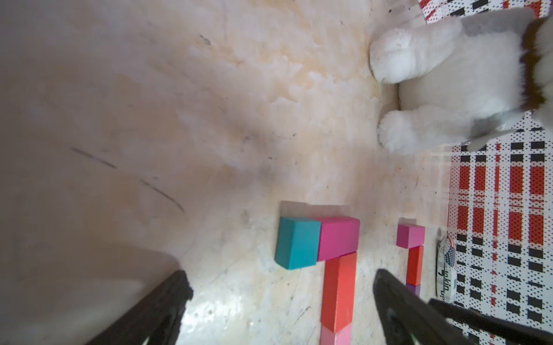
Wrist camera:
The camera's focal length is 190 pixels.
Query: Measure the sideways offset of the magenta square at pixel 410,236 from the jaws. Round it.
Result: right 19cm
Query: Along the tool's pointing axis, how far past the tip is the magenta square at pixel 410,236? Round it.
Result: 15cm
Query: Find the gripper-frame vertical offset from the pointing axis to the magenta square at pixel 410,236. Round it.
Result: down 12cm
